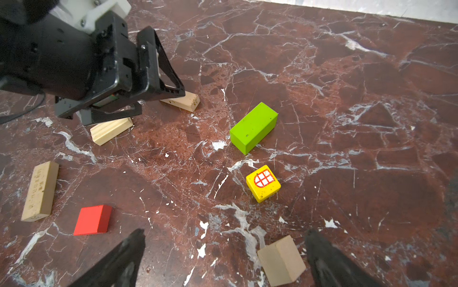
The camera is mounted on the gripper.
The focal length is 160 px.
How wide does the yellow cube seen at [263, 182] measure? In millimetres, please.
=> 31
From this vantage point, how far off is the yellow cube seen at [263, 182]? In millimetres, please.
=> 184
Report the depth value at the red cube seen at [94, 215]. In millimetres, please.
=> 197
